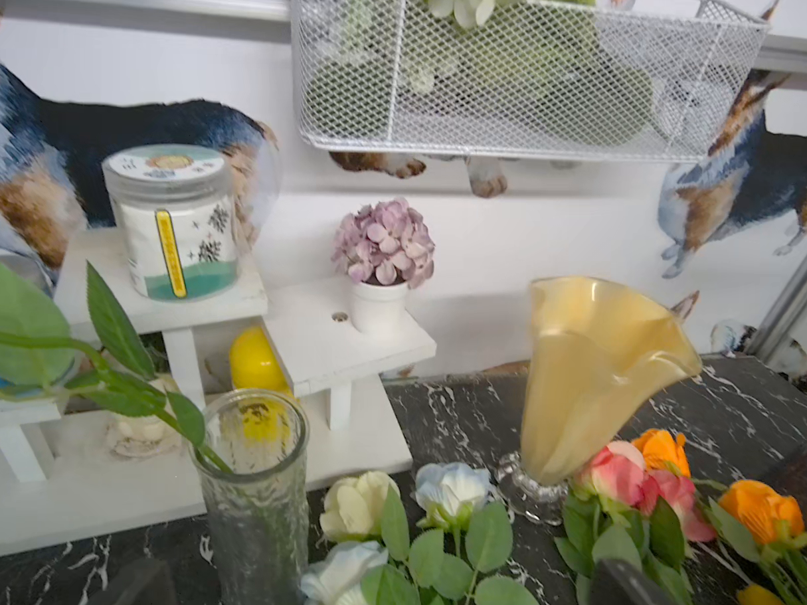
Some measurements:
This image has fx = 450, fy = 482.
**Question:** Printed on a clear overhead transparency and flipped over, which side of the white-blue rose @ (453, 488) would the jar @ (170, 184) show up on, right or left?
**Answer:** right

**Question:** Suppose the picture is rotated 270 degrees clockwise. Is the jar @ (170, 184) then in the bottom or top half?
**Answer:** bottom

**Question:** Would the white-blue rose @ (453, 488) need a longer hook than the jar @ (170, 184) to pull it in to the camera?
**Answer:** yes

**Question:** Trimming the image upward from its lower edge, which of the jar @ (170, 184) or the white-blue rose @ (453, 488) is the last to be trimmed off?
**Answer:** the jar

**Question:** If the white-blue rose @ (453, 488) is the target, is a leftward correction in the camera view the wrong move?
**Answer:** yes

